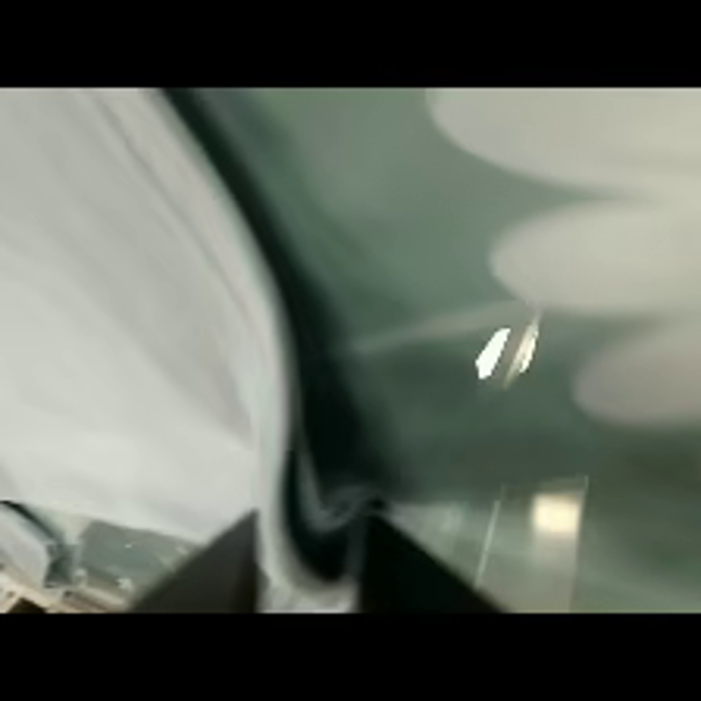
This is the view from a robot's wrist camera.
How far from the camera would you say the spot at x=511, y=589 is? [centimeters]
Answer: 20.4 centimeters.
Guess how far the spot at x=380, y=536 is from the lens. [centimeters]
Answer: 17.2 centimeters.
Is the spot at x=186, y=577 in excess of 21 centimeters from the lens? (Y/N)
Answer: N.
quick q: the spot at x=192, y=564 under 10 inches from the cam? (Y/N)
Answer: Y.
